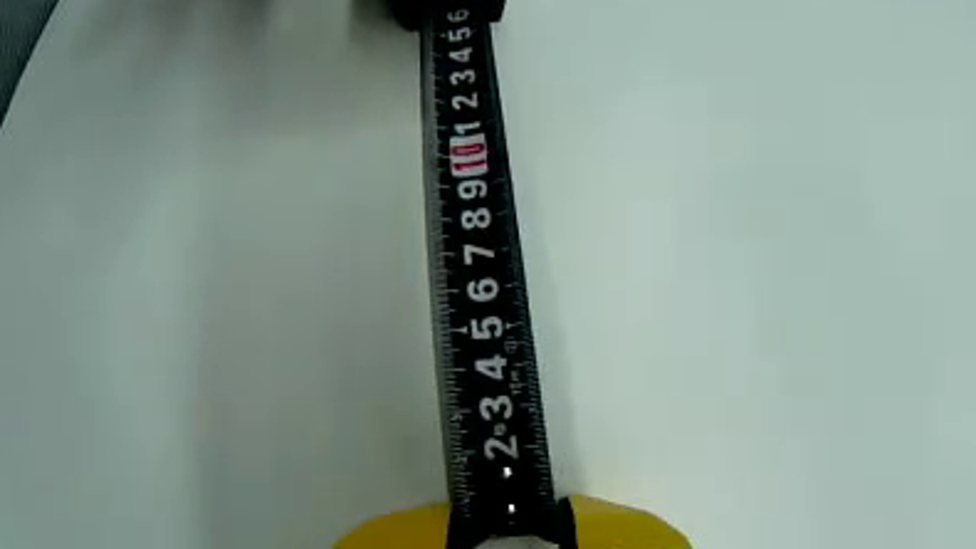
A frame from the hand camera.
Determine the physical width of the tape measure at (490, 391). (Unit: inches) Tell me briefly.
The real-world width of the tape measure at (490, 391) is close to 0.9 inches.

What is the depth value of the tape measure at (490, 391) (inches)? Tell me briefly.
Relative to the camera, the tape measure at (490, 391) sits at a depth of 4.7 inches.

